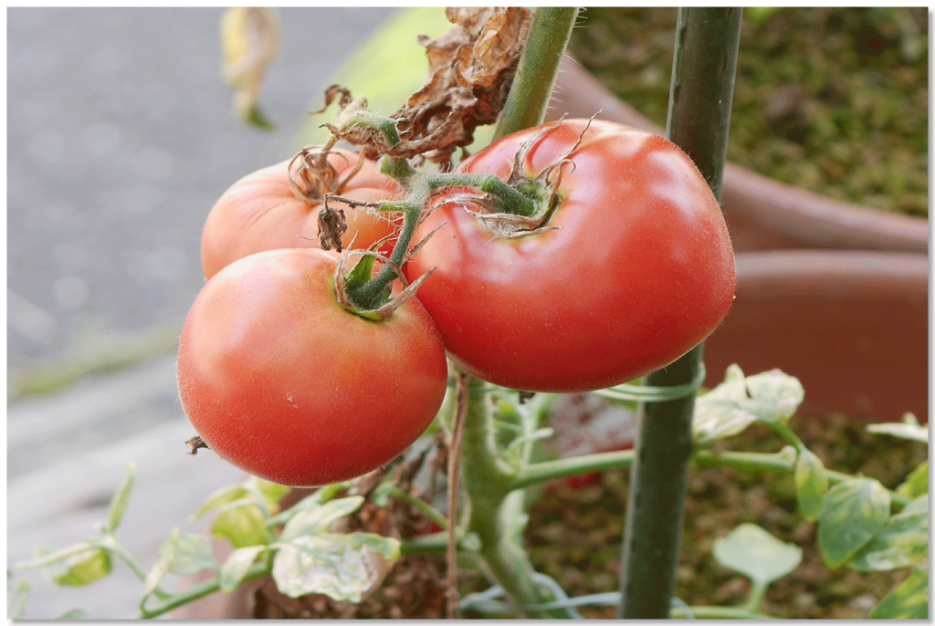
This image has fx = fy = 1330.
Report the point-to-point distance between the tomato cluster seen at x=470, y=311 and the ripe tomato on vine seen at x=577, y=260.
2.9 centimeters
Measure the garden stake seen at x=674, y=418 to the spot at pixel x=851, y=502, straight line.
6.1 centimeters
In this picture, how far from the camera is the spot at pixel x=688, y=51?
36.3 centimeters
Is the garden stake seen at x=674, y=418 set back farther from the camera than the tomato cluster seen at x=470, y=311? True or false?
true
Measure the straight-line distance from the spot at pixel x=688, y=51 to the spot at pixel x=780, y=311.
24.4 centimeters
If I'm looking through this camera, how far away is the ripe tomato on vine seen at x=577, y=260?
32.0 centimeters
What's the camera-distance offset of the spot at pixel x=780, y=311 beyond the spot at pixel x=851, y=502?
16.5 centimeters
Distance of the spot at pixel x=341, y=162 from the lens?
36.4 centimeters
